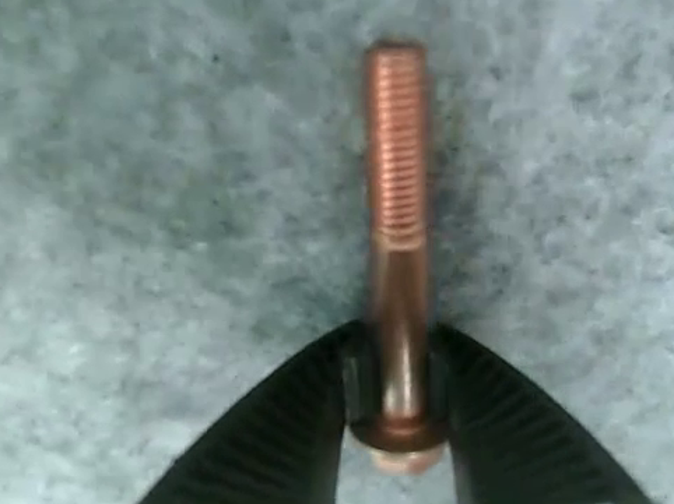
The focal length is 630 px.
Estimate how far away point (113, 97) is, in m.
0.098
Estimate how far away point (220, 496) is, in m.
0.083
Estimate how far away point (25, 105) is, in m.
0.098
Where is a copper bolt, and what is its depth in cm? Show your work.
Location: (404, 440)
Endpoints: (401, 43), (401, 471)
Span in the image = 471 - 43 = 428 px
Actual span ~ 7.4 cm
Depth = focal length * actual span / span in the image = 630 * 7.4 / 428 = 10.9 cm
